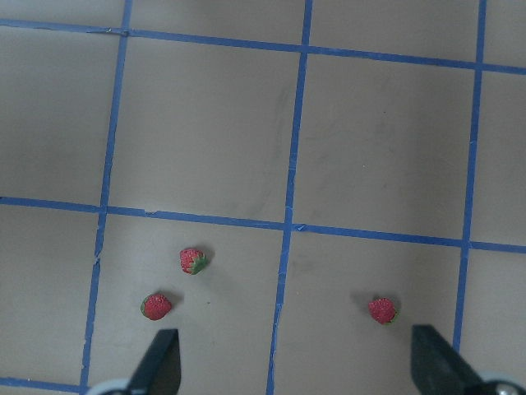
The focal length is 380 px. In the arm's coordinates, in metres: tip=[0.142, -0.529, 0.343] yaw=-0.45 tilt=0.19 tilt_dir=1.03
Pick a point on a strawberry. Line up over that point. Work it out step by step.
Strawberry: pixel (156, 306)
Spot straight below the gripper: (272, 266)
Offset right in the image ≈ -0.147 m
Offset up in the image ≈ -0.045 m
Image right, in the arm's axes = (cos(yaw), sin(yaw)) = (cos(-0.45), sin(-0.45)) = (0.900, -0.435)
Image up, in the arm's axes = (-sin(yaw), cos(yaw)) = (0.435, 0.900)
Move = offset right × image right + offset up × image up = -0.147 × (0.900, -0.435) + (-0.045) × (0.435, 0.900) = (-0.152, 0.023) m
Goal = tip + move = (0.142, -0.529) + (-0.152, 0.023) = (-0.010, -0.506) m
Length of the move = √((-0.152)² + 0.023²) = 0.154 m
Lined up before moving (within 0.02 m)? 0.154 ≥ 0.02, so no
